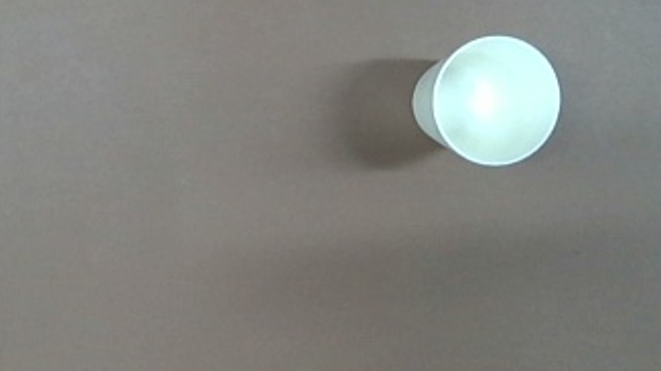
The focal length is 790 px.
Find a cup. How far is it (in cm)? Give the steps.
Position in the image: (487, 102)
Opposite edges: (437, 141), (550, 62)
Size in pixels = √((550 - 437)² + (141 - 62)²) = 138 px
Physical size ≈ 8.5 cm
Depth = focal length × physical size / size in pixels = 790 × 8.5 / 138 = 48.7 cm
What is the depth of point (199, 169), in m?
0.55
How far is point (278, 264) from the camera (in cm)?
55.4
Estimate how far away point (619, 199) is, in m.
0.56
